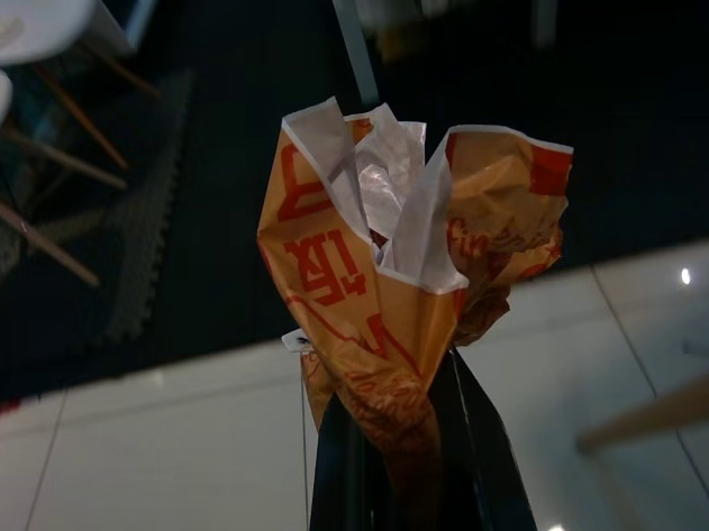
Prompt: Depth reading at the crumpled wrapper located at x=387, y=286 (cm)? Format: JSON
Response: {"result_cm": 7.1}

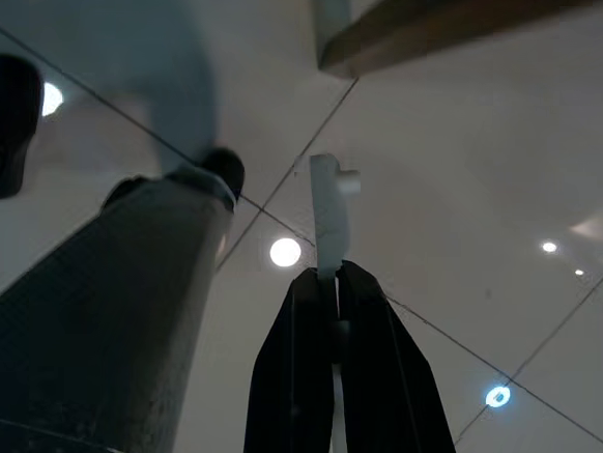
Prompt: Depth reading at the spot at pixel x=189, y=151 (cm)? Format: JSON
Response: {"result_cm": 61.0}

